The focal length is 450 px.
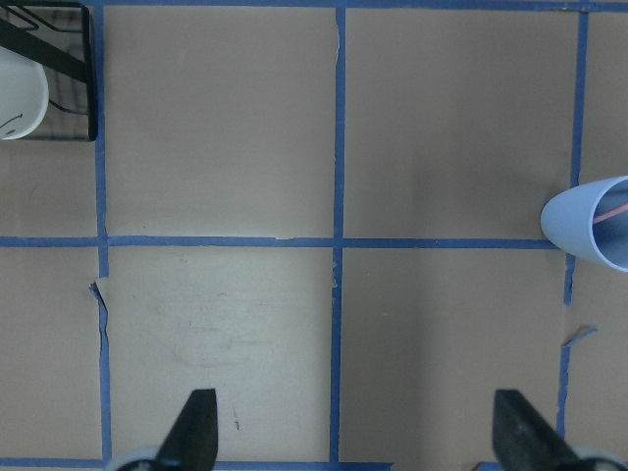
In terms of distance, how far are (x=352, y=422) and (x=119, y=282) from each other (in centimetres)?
28.4

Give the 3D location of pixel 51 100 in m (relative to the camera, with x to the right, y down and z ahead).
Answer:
(-0.262, -0.135, 0.449)

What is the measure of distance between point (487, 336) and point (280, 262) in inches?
9.02

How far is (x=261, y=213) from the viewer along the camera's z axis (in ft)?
1.523

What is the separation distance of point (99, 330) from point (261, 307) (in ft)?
0.556

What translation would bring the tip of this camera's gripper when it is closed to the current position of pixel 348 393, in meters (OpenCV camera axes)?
(0.021, 0.107, 0.318)

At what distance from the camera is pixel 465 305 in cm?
47.2

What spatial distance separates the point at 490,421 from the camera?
1.580 feet

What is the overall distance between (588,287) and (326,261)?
27.4 centimetres

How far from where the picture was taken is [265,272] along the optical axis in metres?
0.468

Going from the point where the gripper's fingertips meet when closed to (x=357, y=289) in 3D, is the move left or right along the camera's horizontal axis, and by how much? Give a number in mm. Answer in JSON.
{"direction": "right", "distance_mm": 30}

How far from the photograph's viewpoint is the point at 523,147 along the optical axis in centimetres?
46.1

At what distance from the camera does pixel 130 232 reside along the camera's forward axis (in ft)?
1.524

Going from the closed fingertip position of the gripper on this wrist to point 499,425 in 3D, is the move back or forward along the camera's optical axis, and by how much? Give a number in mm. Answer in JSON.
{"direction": "back", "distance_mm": 21}

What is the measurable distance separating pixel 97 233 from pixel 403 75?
13.71 inches

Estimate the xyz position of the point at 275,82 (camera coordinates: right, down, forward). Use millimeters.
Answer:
(-41, -154, 455)

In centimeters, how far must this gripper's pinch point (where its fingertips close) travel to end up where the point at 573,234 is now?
31.7

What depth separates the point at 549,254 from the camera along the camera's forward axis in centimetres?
46.9

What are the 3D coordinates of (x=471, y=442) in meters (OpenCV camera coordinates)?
(0.165, 0.218, 0.483)

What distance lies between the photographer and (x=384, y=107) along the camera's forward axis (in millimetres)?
457

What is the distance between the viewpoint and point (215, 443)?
0.475 ft

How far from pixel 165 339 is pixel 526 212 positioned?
0.394m
